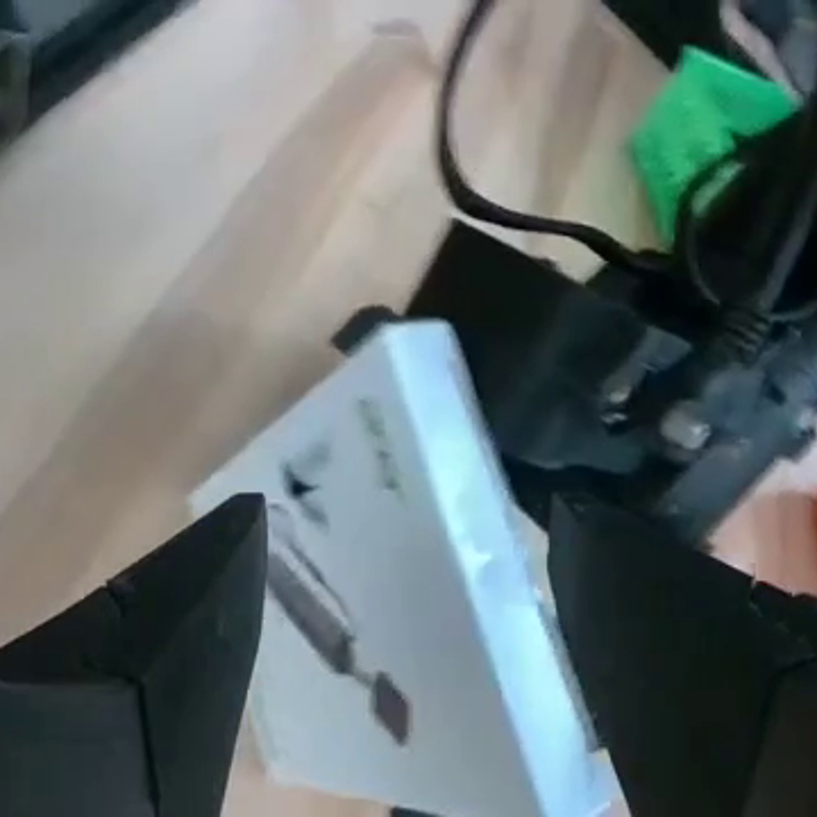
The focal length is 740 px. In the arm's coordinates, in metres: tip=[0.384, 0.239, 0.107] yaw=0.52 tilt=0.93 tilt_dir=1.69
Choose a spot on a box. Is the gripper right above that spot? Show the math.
Box: pixel (411, 566)
Going straight down, the gripper lands at: (192, 644)
Offset right in the image ≈ 0.012 m
Offset up in the image ≈ 0.001 m
Image right, in the arm's axes = (cos(yaw), sin(yaw)) = (cos(0.52), sin(0.52)) = (0.868, 0.497)
Image up, in the arm's axes = (-sin(yaw), cos(yaw)) = (-0.497, 0.868)
Move = offset right × image right + offset up × image up = 0.012 × (0.868, 0.497) + 0.001 × (-0.497, 0.868) = (0.010, 0.007) m
Target = tip + move = (0.384, 0.239) + (0.010, 0.007) = (0.394, 0.246) m
Length of the move = √(0.010² + 0.007²) = 0.012 m
Lined up (within 0.02 m)? 0.012 < 0.02, so yes
